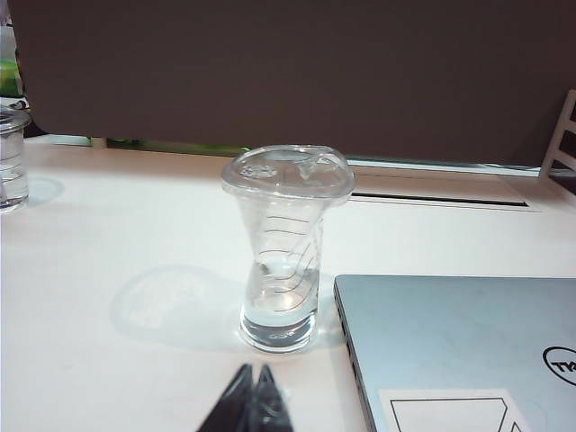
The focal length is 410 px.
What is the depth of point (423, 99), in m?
0.665
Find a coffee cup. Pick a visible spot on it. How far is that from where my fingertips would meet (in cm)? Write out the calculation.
Where the fingertips would meet: at (255, 380), depth: about 9.5 cm
Coffee cup: at (285, 247), depth: about 28.6 cm
Forward = object depth - fingertip depth = 28.6 - 9.5 = 19.1 cm
Right of the fingertips: about 0.2 cm
Down from the fingertips: about -1.6 cm
Distance = sqrt(forward^2 + right^2 + down^2) = sqrt(19.1^2 + 0.2^2 + (-1.6)^2) = 19.2 cm
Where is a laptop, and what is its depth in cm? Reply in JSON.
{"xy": [468, 346], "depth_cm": 31.4}
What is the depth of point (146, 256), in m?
0.425
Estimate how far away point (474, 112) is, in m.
0.674
